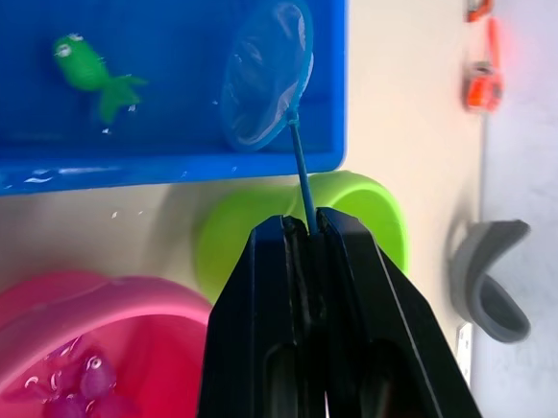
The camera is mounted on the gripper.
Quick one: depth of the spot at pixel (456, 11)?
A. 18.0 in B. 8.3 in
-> A
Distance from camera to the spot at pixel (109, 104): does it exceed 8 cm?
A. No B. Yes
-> B
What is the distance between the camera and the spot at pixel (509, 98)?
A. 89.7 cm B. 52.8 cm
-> B
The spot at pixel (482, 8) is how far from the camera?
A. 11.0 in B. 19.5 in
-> B
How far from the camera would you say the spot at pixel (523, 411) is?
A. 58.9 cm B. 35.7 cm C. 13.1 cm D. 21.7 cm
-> A
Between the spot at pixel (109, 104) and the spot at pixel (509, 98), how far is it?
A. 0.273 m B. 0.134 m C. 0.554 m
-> C
